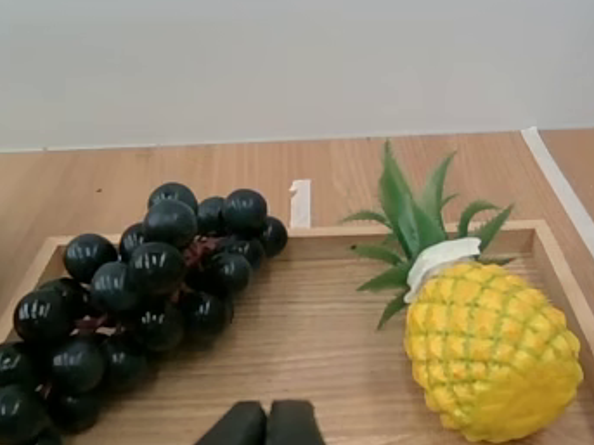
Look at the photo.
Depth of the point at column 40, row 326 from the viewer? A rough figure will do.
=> ~0.25 m
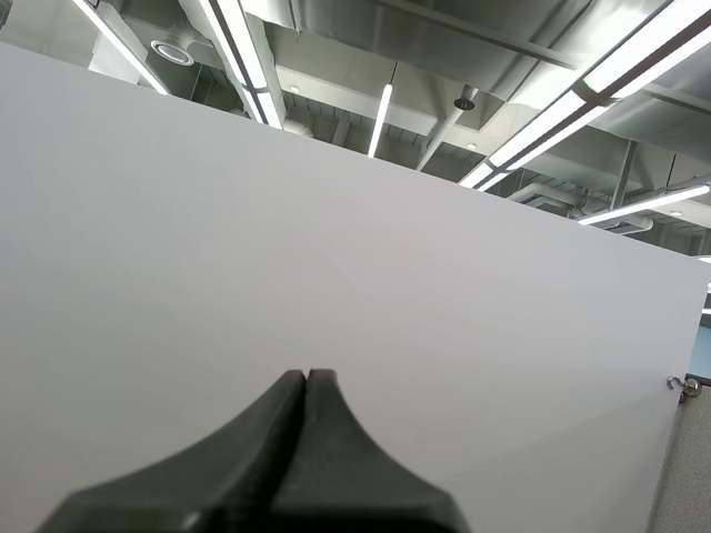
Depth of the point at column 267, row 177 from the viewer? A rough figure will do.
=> ~0.49 m
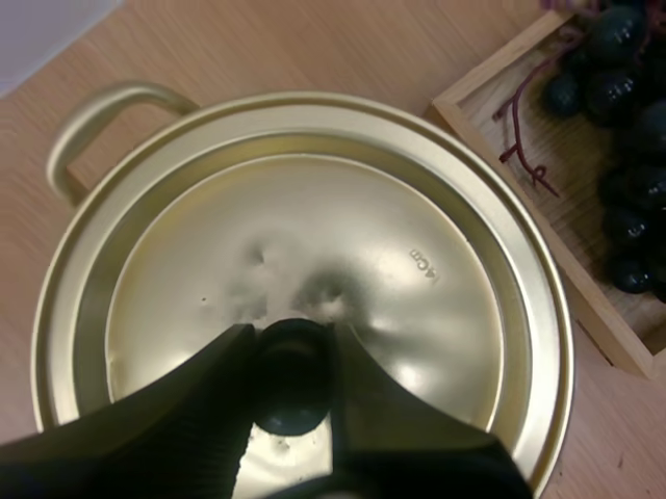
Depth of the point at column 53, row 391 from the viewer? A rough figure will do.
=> ~0.14 m
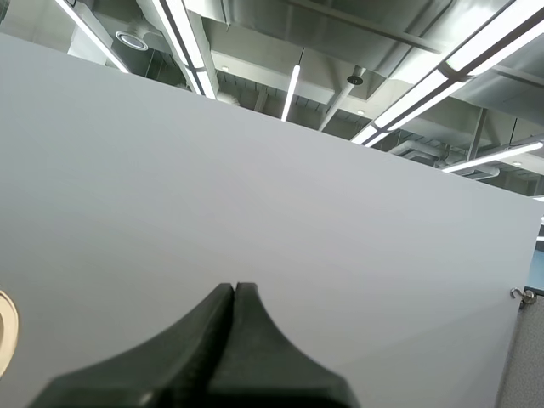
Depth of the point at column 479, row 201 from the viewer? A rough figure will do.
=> ~0.51 m
